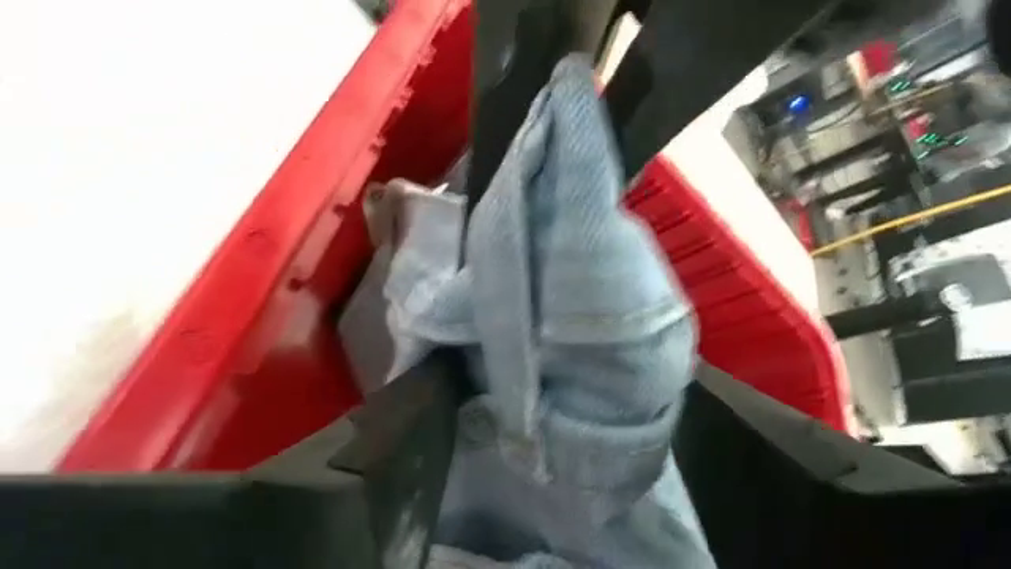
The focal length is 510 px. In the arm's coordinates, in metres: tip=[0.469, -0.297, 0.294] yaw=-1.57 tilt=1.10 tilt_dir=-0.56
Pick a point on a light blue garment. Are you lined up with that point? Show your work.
Light blue garment: at (550, 301)
Where the gripper would land if lowered straight down: (157, 484)
Gap right in the image ≈ -0.024 m (measured parallel to the ground, though from here the point appears right of the landing spot)
Gap up in the image ≈ 0.003 m
Image right, in the arm's axes = (cos(yaw), sin(yaw)) = (cos(-1.57), sin(-1.57)) = (0.001, -1.000)
Image up, in the arm's axes = (-sin(yaw), cos(yaw)) = (1.000, 0.001)
Move = gap right · image right + gap up · image up = -0.024 · (0.001, -1.000) + 0.003 · (1.000, 0.001) = (0.003, 0.024) m
Goal = tip + move = (0.469, -0.297) + (0.003, 0.024) = (0.472, -0.273) m
Length of the move = √(0.003² + 0.024²) = 0.024 m
Lined up (within 0.02 m)? 0.024 ≥ 0.02, so no
